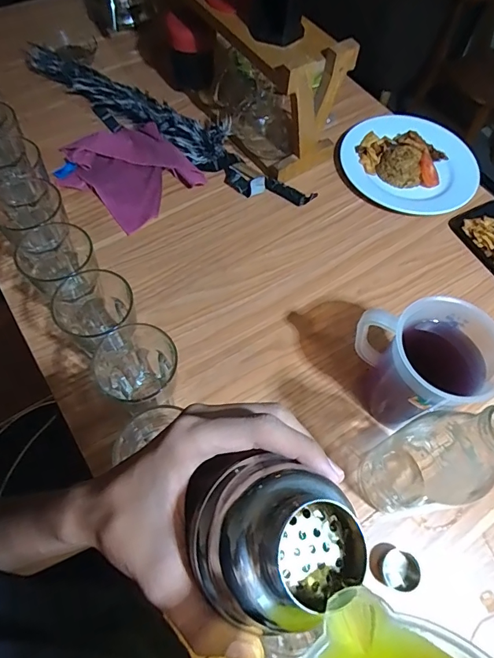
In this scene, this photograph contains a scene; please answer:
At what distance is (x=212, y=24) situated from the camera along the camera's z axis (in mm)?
741

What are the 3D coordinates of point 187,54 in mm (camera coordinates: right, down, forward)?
(-110, -506, 763)

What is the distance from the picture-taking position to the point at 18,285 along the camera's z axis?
630 mm

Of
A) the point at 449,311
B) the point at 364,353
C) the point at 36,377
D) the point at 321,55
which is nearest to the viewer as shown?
the point at 449,311

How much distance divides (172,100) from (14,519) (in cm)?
80.8

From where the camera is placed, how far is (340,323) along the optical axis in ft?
2.078

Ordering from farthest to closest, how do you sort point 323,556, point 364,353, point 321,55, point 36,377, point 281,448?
point 36,377
point 321,55
point 364,353
point 281,448
point 323,556

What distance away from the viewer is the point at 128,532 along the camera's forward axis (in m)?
0.229

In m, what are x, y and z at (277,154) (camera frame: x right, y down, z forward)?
(0.055, -0.314, 0.746)

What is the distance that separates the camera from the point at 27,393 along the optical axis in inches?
49.87

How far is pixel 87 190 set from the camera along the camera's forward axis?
28.17 inches

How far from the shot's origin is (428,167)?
743mm

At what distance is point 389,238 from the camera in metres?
0.710

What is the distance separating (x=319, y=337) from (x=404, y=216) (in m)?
0.297

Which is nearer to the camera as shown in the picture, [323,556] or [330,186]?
[323,556]

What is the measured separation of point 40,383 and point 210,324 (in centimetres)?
86.4

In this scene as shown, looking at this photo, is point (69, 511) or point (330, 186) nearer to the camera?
point (69, 511)

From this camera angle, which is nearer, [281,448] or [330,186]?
[281,448]

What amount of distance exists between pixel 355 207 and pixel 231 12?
37.0cm

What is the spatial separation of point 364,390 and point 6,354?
100.1 centimetres

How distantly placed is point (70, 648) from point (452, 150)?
89.0 centimetres

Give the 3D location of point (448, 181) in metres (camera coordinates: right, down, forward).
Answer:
(0.372, -0.273, 0.760)

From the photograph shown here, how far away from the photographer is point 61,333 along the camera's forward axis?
603 mm
